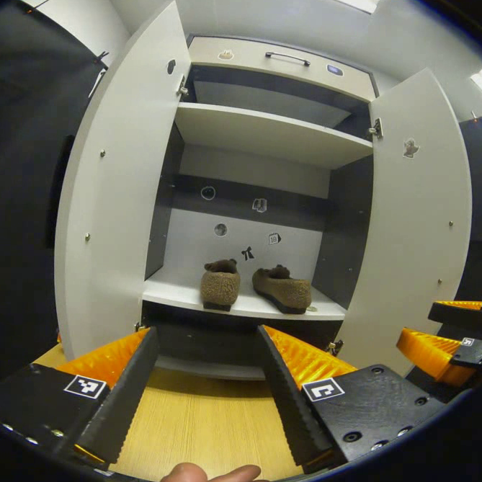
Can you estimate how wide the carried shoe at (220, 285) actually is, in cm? 7.4
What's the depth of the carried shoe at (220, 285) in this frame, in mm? 415
